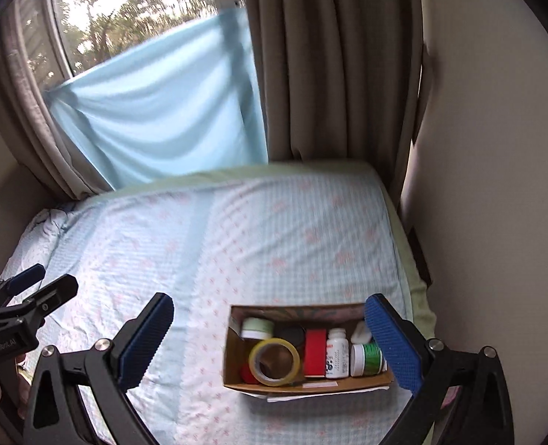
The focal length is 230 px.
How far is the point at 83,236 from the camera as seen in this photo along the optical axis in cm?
74.2

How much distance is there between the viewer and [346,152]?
0.812 m

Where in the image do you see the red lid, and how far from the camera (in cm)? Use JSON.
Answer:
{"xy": [246, 373], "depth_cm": 36.7}

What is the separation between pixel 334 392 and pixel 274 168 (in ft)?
2.342

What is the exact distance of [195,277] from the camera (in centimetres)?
57.1

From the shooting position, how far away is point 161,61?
2.129 ft

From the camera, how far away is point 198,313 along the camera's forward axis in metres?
0.505

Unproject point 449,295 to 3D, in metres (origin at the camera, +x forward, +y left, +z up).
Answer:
(0.511, -0.534, -0.217)

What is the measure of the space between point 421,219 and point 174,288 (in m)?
0.835

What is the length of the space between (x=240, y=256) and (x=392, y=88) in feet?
2.328

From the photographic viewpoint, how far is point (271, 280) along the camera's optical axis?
544 mm

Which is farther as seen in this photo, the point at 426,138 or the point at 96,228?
the point at 96,228

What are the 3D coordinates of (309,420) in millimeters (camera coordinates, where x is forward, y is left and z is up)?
(322, -75, -394)

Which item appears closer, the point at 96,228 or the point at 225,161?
the point at 96,228

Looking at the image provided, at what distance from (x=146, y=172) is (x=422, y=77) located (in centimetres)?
129.0

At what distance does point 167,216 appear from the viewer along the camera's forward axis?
0.734m

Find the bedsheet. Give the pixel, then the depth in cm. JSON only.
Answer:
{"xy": [266, 237], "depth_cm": 62.3}

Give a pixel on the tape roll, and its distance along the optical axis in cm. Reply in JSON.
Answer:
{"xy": [274, 361], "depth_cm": 40.3}

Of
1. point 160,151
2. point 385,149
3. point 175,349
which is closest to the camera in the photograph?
point 175,349

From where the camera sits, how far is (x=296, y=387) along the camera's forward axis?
326 millimetres
